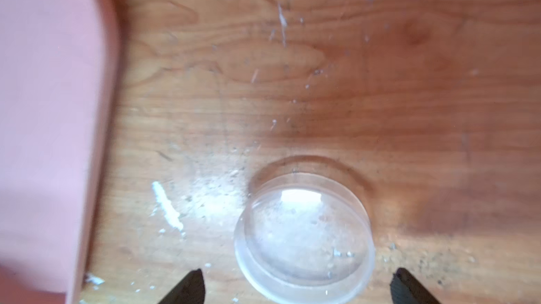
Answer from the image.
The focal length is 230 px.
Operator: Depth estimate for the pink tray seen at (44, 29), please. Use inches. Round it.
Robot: 4 inches.
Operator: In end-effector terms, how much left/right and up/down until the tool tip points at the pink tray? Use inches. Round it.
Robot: Left 4 inches; up 3 inches.
